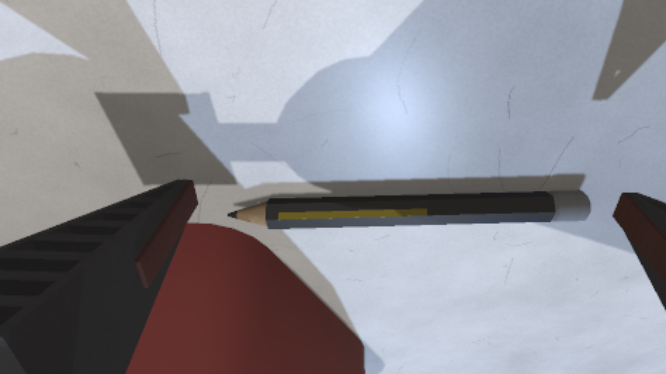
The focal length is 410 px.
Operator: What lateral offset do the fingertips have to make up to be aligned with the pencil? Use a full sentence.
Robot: The sideways correction needed to align the end effector with the pencil is 6 millimeters right.
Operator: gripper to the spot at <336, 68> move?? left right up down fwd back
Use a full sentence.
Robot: In gripper coordinates, the offset from the fingertips to the spot at <336, 68> is 17 millimeters left, 28 millimeters up and 13 millimeters forward.
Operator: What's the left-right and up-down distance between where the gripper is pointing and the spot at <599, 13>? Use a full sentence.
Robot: Aligning the claw with the spot at <599, 13> in the gripper's own frame takes 40 millimeters right and 41 millimeters up.
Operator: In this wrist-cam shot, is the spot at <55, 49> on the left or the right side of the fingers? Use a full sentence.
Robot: Horizontally, the spot at <55, 49> is offset from the gripper to the left.
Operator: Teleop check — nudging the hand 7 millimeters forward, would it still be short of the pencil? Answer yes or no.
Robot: Yes.
